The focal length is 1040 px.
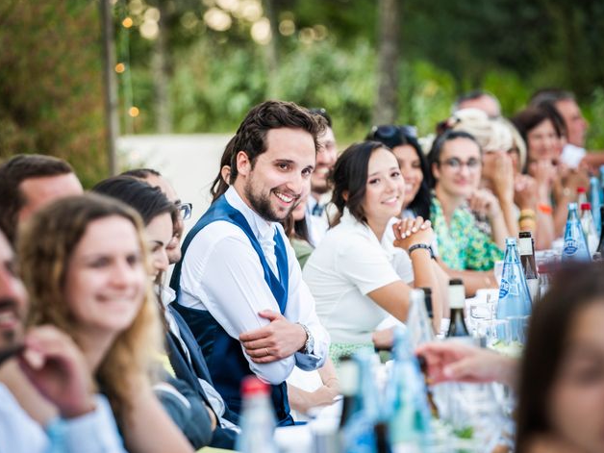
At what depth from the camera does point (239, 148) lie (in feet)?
13.7

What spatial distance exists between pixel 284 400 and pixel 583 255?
171 cm

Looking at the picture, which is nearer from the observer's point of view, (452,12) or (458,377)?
(458,377)

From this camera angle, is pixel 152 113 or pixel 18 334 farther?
pixel 152 113

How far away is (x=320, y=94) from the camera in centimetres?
2109

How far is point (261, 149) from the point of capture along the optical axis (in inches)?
162

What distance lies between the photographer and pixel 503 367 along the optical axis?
7.72 feet

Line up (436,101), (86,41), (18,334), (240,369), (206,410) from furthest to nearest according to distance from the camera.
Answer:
(436,101) → (86,41) → (240,369) → (206,410) → (18,334)

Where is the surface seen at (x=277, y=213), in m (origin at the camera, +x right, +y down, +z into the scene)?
(-0.09, -0.05, 4.00)

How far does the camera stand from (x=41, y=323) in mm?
2133

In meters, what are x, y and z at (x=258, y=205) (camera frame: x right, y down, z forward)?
(-0.17, -0.08, 4.02)

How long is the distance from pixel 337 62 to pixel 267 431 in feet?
64.7

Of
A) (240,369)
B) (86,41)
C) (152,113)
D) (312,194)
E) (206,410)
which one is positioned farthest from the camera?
(152,113)

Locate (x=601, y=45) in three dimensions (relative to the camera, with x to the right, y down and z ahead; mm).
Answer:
(4263, -2573, 14782)

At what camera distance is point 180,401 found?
2721mm

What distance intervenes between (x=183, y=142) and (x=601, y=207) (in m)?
11.8

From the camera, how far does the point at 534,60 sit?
17.6 metres

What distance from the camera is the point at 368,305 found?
4.80 meters

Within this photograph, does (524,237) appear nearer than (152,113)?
Yes

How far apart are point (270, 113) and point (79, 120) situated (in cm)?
506

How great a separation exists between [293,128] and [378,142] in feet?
3.49

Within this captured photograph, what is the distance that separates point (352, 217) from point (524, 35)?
13.6 metres

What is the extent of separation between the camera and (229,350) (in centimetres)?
381
